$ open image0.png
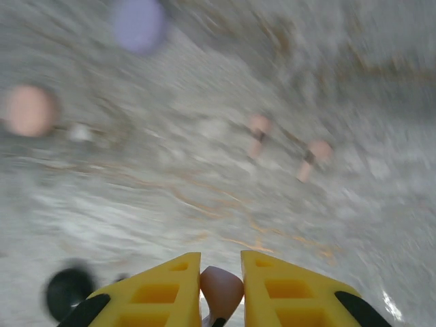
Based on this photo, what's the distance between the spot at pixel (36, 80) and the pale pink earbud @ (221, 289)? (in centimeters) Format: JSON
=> {"answer_cm": 29.0}
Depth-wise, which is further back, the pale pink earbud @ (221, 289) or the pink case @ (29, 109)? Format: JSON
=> {"answer": "pink case"}
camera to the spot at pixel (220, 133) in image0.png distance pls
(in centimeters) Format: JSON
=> {"answer_cm": 21.6}
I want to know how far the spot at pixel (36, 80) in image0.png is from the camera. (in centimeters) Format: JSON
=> {"answer_cm": 27.0}
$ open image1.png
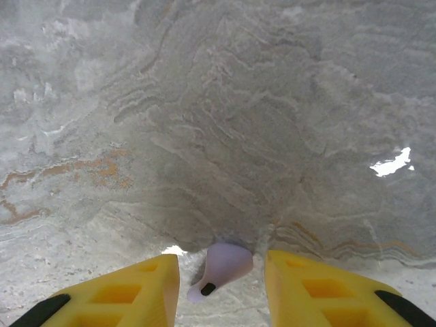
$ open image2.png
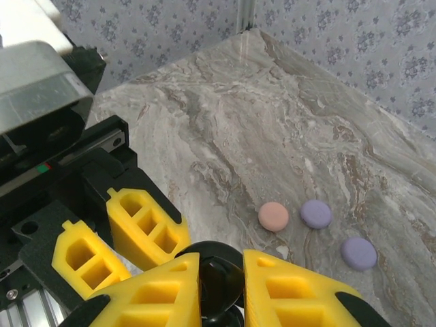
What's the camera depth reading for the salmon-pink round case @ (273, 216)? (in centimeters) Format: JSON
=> {"answer_cm": 43.1}
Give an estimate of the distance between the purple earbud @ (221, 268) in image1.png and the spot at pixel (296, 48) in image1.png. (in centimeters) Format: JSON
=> {"answer_cm": 7.0}
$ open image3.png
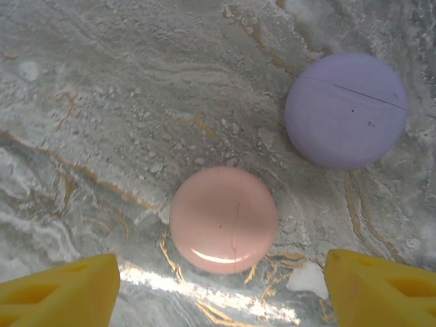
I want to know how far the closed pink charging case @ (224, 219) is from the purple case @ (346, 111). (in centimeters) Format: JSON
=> {"answer_cm": 6.8}
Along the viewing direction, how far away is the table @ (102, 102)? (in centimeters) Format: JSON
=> {"answer_cm": 13.5}
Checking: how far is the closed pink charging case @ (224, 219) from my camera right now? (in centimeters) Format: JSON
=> {"answer_cm": 11.5}
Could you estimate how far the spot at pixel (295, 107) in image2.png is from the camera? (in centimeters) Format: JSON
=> {"answer_cm": 60.2}
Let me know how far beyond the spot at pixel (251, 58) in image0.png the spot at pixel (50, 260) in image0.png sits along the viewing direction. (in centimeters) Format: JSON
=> {"answer_cm": 5.7}
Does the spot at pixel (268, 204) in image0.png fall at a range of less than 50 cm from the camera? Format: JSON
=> {"answer": true}
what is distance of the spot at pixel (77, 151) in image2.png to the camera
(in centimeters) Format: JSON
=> {"answer_cm": 13.8}
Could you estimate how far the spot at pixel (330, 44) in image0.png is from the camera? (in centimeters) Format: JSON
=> {"answer_cm": 19.3}
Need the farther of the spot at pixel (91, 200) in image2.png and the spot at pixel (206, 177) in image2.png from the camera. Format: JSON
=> {"answer": "spot at pixel (206, 177) in image2.png"}
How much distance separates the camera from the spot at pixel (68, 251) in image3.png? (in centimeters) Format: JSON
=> {"answer_cm": 14.4}
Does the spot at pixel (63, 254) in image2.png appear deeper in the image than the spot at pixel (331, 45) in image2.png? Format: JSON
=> {"answer": false}
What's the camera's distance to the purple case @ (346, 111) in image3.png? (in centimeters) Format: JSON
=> {"answer_cm": 10.8}
